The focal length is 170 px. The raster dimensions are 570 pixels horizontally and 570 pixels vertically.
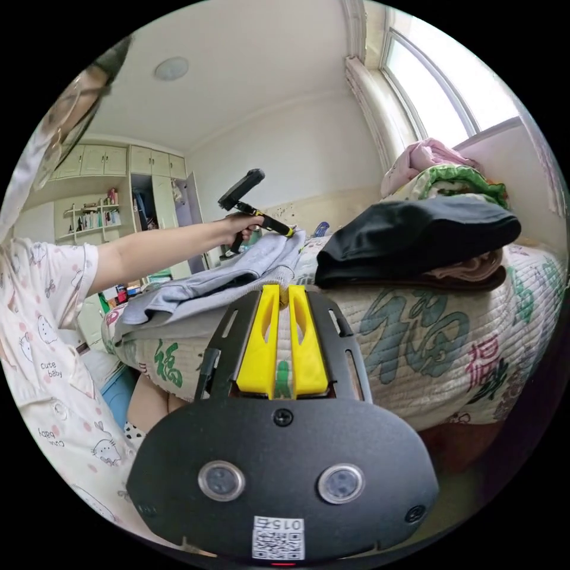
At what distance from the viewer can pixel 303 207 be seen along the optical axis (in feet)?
9.376

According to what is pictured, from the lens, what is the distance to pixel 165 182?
2.695 m

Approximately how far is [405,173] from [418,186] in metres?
0.388

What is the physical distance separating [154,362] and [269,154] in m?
3.675

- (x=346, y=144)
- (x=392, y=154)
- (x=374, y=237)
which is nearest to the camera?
(x=374, y=237)

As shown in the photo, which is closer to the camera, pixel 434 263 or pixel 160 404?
pixel 434 263

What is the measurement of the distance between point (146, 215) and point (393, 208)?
13.106ft

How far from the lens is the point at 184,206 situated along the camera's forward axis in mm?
3390

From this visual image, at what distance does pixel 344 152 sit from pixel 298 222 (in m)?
1.611

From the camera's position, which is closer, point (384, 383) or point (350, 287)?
point (384, 383)

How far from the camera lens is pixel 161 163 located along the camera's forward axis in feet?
8.137

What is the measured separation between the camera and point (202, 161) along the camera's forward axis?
9.851 ft

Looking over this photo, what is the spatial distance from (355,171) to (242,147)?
2349mm

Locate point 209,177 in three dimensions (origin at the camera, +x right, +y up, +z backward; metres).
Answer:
(-1.708, 2.511, -3.109)

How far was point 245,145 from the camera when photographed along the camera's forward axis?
8.853 ft

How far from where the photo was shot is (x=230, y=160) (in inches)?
113.40

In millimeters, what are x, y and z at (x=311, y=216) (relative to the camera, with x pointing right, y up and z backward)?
(486, 1297, -2851)

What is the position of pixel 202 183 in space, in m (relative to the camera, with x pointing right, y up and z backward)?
(-1.910, 2.425, -3.180)

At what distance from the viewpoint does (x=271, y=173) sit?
281.4 cm

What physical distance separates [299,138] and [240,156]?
1.276 metres

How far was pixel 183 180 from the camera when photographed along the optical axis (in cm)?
314.5

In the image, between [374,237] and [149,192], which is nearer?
[374,237]

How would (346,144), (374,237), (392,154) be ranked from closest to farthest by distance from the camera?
(374,237)
(392,154)
(346,144)
